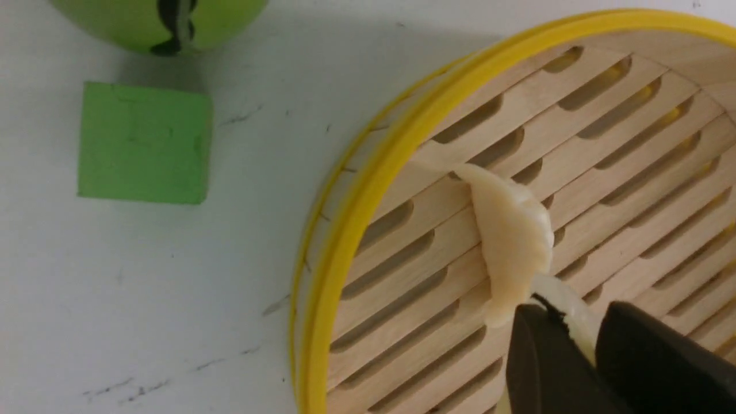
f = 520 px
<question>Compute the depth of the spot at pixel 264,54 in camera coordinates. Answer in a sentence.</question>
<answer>The distance from the camera to the spot at pixel 264,54 is 20.8 cm.</answer>
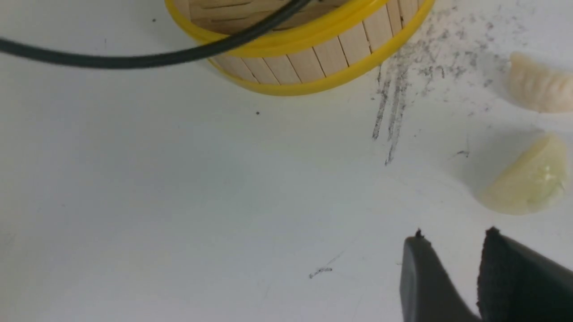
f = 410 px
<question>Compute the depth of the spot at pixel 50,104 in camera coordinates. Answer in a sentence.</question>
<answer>The distance from the camera to the spot at pixel 50,104 is 43.5 cm.</answer>
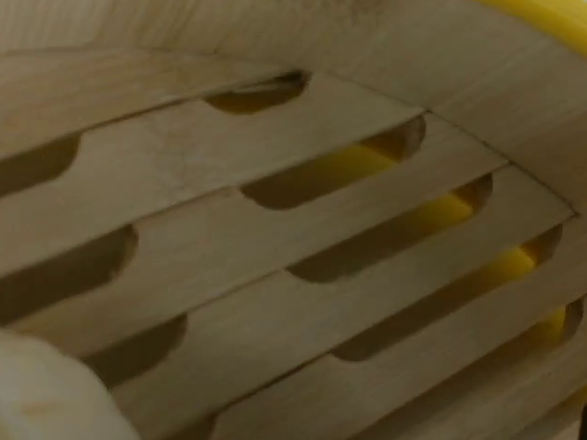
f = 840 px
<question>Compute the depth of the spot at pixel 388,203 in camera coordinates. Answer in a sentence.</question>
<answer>The distance from the camera to the spot at pixel 388,203 is 13.6 cm.</answer>
